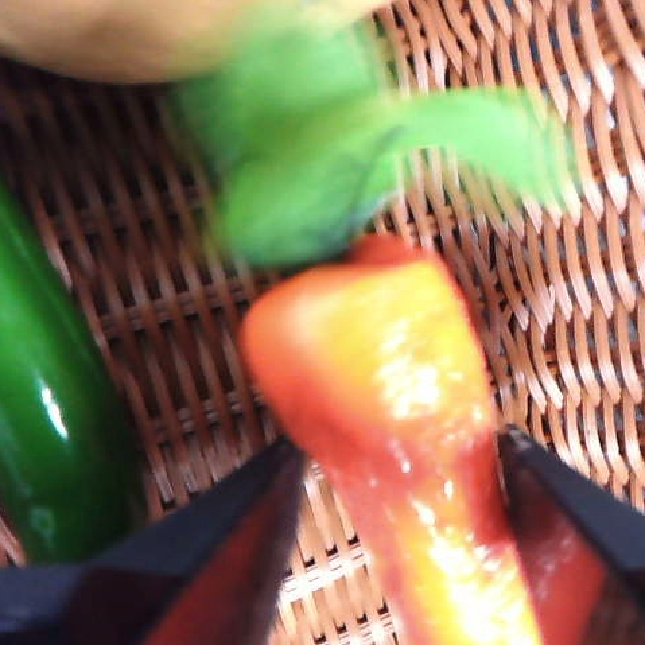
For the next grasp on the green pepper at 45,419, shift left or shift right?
Left.
